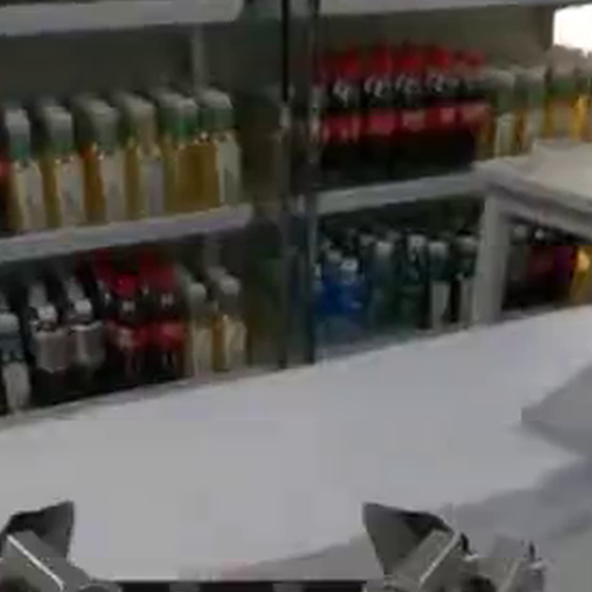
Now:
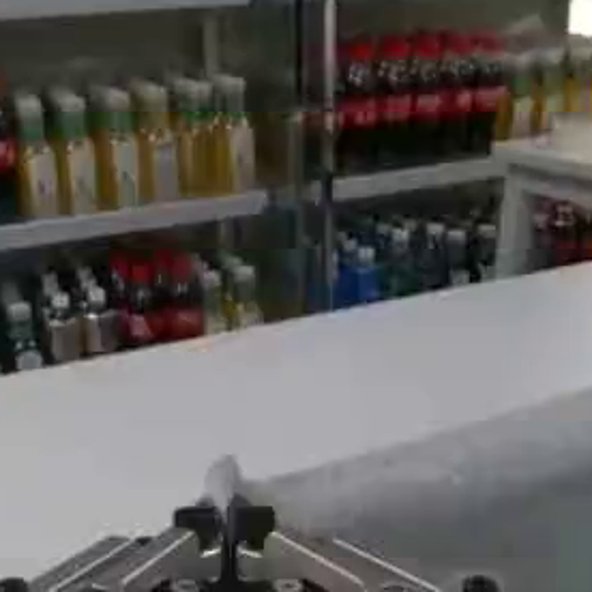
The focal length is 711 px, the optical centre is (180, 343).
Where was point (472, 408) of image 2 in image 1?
[438, 480]
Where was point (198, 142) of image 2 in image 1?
[184, 157]
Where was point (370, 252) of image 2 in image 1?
[353, 264]
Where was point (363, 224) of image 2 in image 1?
[346, 234]
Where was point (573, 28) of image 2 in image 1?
[557, 42]
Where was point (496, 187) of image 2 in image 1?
[477, 201]
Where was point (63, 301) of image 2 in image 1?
[50, 313]
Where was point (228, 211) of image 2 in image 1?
[213, 224]
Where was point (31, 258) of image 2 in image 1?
[18, 269]
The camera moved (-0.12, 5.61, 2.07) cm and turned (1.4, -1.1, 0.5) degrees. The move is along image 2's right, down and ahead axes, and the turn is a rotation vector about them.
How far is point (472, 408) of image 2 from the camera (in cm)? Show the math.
Same point in image 1: (438, 480)
Lens distortion: small
Corrected for the turn = (438, 480) rotated by (-1.4, 1.1, -0.5) degrees = (456, 497)
Disparity in y = 497 - 408 = 89 px
Pixels from centre = 497 - 343 = 154 px
Depth = (focal length * move down - pixels from centre * move ahead) / disparity = (711 * 5.61 - 154 * 2.07) / 89 = (3988.71 - 318.78) / 89 = 3669.93 / 89 = 41.2 cm
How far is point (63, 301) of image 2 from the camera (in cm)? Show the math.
Same point in image 1: (50, 313)
Lens distortion: small
Corrected for the turn = (50, 313) rotated by (-1.4, 1.1, -0.5) degrees = (64, 332)
Disparity in y = 332 - 301 = 31 px
Pixels from centre = 332 - 343 = -11 px
Depth = (focal length * move down - pixels from centre * move ahead) / disparity = (711 * 5.61 - (-11) * 2.07) / 31 = (3988.71 - (-22.77)) / 31 = 4011.48 / 31 = 129.4 cm
